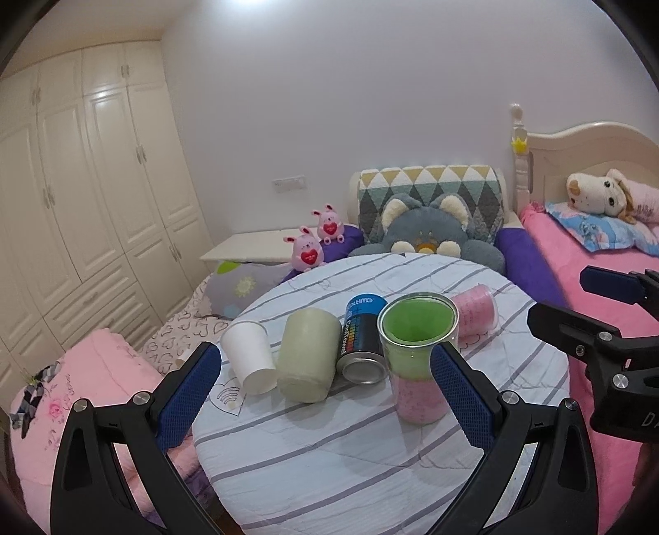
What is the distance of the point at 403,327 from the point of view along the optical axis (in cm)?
21.6

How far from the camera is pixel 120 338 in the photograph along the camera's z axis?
0.917m

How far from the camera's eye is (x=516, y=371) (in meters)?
0.225

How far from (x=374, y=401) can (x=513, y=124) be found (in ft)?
4.017

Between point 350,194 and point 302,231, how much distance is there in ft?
1.448

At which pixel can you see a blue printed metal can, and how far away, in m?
(363, 340), 0.279 m

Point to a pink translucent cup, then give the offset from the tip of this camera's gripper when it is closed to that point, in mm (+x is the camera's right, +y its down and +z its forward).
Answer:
(476,311), offset (196, 18, 151)

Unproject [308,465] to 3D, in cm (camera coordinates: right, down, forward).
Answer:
(-1.5, 20.0, 20.4)

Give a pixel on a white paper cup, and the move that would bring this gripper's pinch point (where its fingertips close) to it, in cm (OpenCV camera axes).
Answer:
(251,356), offset (-9.0, 7.3, 16.5)

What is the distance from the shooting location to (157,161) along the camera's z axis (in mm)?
1506

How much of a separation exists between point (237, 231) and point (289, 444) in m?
1.831

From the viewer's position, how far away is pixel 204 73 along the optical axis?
4.040 ft

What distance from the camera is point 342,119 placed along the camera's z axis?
3.718 ft

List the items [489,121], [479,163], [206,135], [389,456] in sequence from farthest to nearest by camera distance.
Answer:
1. [206,135]
2. [479,163]
3. [489,121]
4. [389,456]

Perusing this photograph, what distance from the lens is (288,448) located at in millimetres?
225

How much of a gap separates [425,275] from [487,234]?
2.163 feet

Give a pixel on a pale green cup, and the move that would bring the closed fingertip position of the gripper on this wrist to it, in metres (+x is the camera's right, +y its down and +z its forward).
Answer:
(307, 360), offset (-0.018, 0.065, 0.137)

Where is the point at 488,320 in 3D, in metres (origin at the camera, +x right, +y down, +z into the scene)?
(0.216, 0.066, 0.278)

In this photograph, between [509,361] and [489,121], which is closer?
[509,361]

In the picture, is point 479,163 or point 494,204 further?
point 479,163

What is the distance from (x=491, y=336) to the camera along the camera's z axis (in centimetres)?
28.9
